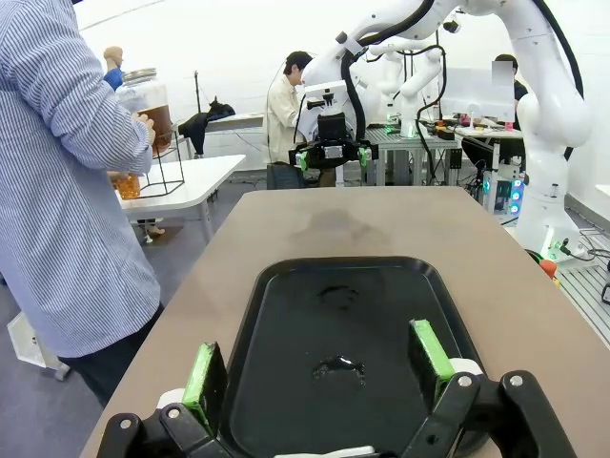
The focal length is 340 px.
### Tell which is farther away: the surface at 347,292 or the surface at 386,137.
the surface at 386,137

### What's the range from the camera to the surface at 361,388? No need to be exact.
327 millimetres

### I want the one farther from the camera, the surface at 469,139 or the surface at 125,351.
the surface at 469,139

